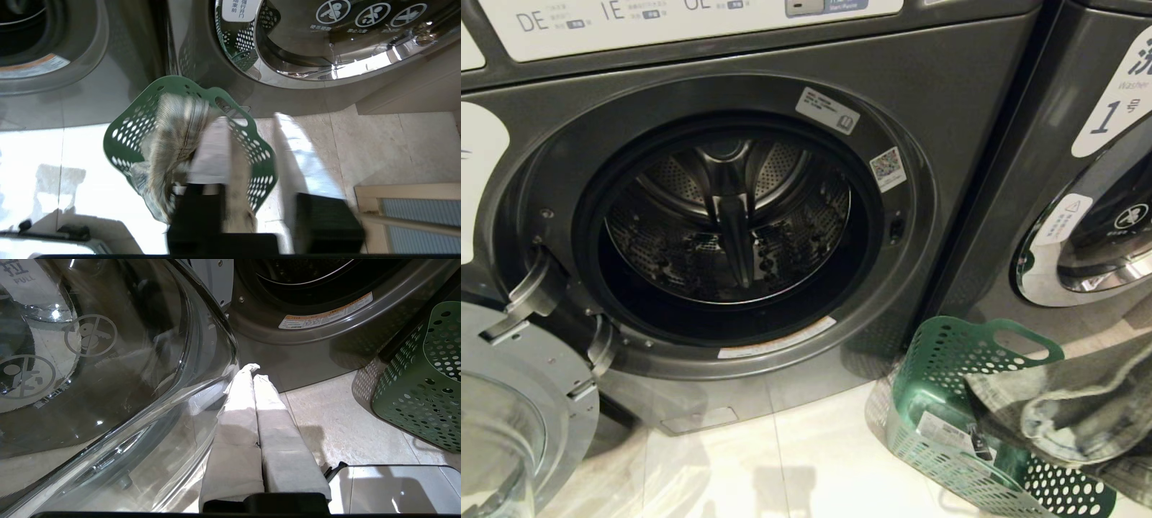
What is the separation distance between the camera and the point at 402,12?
383mm

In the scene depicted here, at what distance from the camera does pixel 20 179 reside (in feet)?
2.415

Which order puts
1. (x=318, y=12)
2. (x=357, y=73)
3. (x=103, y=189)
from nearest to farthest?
(x=318, y=12) < (x=357, y=73) < (x=103, y=189)

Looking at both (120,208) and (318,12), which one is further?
(120,208)

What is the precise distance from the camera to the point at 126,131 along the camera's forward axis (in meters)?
0.586

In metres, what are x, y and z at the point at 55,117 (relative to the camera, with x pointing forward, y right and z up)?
(0.709, -0.542, 0.037)

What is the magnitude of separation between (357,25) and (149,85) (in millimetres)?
455

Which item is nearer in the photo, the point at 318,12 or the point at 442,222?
the point at 318,12

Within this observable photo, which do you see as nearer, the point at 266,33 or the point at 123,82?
the point at 266,33

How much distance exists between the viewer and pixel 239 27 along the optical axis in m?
0.382

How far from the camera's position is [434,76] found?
630 millimetres

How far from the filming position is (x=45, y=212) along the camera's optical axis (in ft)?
2.359

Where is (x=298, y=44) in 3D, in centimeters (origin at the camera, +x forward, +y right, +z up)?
(44.9, 12.9, 16.4)

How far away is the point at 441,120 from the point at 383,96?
46.1 cm

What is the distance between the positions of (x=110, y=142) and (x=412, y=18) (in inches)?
25.42

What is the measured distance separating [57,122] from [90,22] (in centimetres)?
49.0

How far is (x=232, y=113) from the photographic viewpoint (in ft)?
1.889

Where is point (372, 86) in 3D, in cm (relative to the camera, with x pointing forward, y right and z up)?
(70.5, 43.2, 13.2)

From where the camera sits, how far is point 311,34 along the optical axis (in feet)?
1.389

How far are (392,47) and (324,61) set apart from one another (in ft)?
0.439

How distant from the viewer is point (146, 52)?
0.500 m

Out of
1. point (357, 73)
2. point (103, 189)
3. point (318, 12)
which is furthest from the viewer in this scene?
point (103, 189)

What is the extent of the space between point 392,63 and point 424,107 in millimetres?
572
